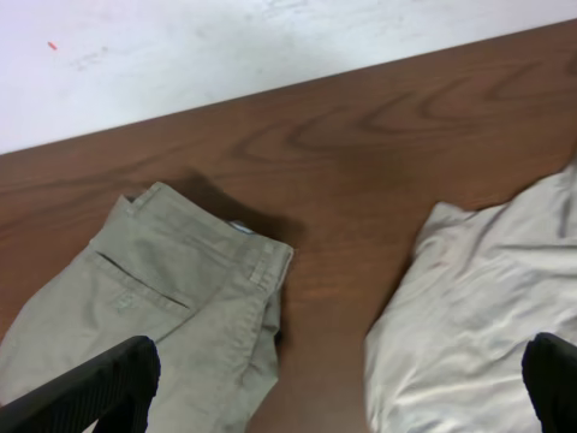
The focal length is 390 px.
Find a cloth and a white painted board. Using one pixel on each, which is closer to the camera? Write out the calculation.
Cloth: pixel (172, 280), depth ≈ 41.7 cm
White painted board: pixel (150, 59), depth ≈ 53.6 cm
Depths: 41.7 < 53.6
Closer to the camera: cloth
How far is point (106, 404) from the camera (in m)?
0.075
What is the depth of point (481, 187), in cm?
54.6
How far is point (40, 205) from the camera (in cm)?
60.4
